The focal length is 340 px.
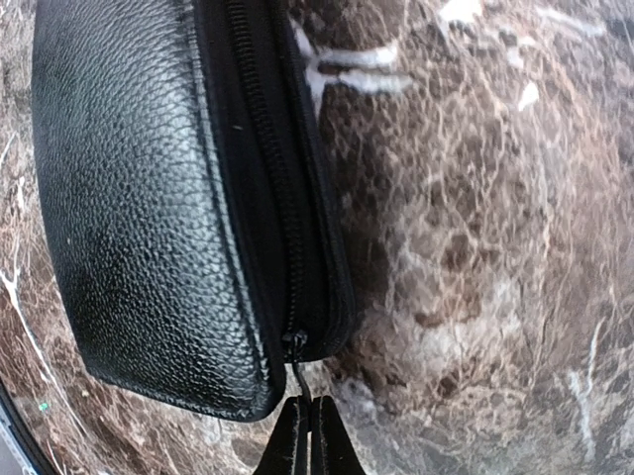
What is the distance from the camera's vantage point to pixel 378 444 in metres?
0.099

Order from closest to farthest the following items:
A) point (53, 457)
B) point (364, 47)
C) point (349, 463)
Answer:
point (349, 463) < point (364, 47) < point (53, 457)

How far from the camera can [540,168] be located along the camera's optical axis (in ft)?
0.245

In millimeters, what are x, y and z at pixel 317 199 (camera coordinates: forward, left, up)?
(82, -2, 9)

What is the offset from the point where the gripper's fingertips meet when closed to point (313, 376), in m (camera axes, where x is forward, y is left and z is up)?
(0.009, -0.001, 0.008)

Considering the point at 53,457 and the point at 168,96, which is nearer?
the point at 168,96

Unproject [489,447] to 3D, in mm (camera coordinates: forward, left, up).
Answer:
(88, -61, -71)

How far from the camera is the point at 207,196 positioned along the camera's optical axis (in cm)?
6.3

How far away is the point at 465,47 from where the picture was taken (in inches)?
2.98

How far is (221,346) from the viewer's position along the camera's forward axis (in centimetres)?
6.7

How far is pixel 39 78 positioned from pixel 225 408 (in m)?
0.129

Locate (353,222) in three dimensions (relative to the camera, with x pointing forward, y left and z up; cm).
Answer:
(9.2, -1.2, 0.4)

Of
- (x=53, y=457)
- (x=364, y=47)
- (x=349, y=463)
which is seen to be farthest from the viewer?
(x=53, y=457)

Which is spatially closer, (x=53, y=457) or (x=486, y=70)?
(x=486, y=70)

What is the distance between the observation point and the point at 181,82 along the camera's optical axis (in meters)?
0.062

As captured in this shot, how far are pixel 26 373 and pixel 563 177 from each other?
30.8 centimetres

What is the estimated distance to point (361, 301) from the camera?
3.71 inches

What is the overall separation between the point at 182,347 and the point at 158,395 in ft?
0.081

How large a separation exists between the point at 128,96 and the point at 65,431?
22.9 centimetres

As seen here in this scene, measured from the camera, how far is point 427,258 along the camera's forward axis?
0.286 feet

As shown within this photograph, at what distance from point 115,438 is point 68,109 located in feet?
0.547

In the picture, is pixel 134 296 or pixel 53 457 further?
pixel 53 457

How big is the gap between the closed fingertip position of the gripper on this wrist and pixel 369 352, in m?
0.025

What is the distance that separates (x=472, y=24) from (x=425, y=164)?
1.73 inches

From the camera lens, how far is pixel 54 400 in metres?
0.161

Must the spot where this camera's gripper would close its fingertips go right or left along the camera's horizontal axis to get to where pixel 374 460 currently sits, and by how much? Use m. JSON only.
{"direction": "right", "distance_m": 0.023}

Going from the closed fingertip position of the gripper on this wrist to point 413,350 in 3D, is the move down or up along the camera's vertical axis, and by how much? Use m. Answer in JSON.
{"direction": "up", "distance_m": 0.019}
